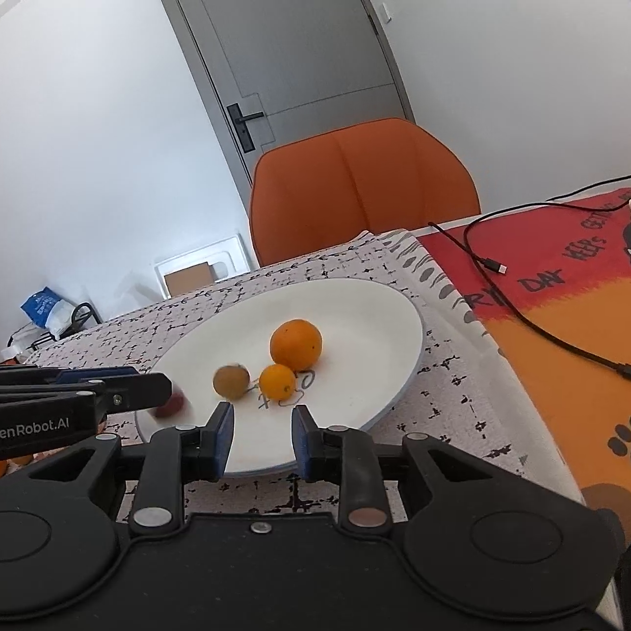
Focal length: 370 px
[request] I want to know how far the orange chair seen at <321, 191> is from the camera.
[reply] 706 millimetres.
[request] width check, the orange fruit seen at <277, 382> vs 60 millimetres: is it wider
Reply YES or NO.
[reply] NO.
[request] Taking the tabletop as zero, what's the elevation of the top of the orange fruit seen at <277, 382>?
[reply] 26 millimetres.
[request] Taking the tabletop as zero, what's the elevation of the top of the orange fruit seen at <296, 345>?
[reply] 37 millimetres.
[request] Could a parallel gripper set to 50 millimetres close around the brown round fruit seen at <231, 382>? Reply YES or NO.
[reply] YES.
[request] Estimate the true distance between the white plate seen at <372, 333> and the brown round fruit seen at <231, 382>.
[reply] 106 millimetres.
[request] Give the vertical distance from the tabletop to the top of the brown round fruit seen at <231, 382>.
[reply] 30 millimetres.
